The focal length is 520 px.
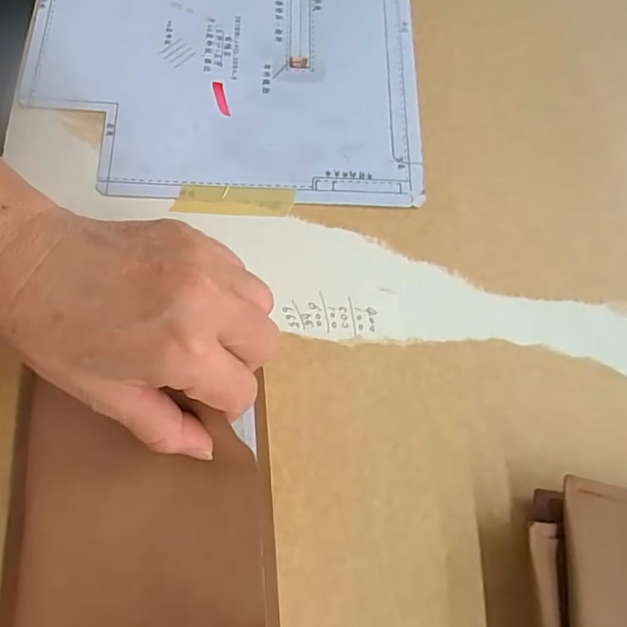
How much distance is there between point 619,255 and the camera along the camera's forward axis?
320 millimetres

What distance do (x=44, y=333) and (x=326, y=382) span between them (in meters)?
0.14

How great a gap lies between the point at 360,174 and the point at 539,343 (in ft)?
0.44

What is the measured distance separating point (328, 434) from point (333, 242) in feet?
0.34

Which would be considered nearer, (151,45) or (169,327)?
(169,327)

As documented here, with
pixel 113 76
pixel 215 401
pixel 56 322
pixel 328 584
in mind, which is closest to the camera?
pixel 56 322

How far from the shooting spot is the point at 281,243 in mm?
289

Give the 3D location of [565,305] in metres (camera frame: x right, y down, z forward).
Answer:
(0.137, -0.006, 0.309)

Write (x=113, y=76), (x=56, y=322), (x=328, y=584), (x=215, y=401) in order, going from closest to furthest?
(x=56, y=322)
(x=215, y=401)
(x=328, y=584)
(x=113, y=76)

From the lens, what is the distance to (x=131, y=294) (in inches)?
7.46

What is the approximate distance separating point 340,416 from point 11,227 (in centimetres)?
18.0

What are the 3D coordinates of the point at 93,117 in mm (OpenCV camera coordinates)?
(-133, -119, 287)

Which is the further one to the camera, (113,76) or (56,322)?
(113,76)

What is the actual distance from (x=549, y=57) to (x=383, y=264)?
19.3 cm

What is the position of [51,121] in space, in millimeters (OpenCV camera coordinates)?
(-157, -115, 281)

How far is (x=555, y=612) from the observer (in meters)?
0.26

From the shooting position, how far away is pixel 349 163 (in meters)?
0.30

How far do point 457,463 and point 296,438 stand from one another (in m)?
0.08

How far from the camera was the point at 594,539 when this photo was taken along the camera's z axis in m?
0.26

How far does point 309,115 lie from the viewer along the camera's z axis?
31.1 centimetres

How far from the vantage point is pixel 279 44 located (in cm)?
31.8

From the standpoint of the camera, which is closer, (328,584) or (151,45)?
(328,584)

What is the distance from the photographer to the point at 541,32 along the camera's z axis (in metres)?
0.35
